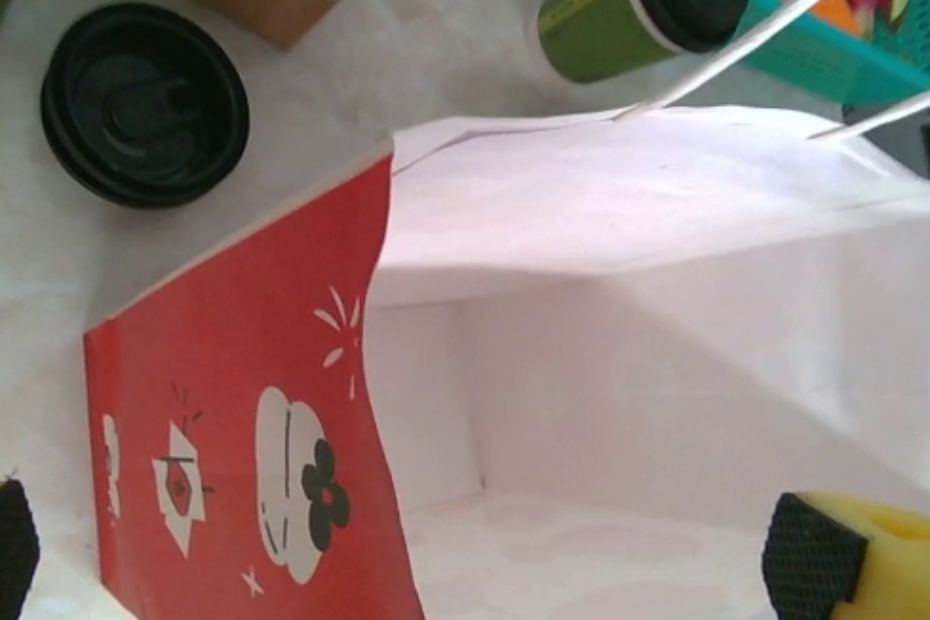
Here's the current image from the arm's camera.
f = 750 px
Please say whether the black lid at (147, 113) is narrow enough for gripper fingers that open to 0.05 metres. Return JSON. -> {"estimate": false}
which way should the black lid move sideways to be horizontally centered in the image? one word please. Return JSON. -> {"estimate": "right"}
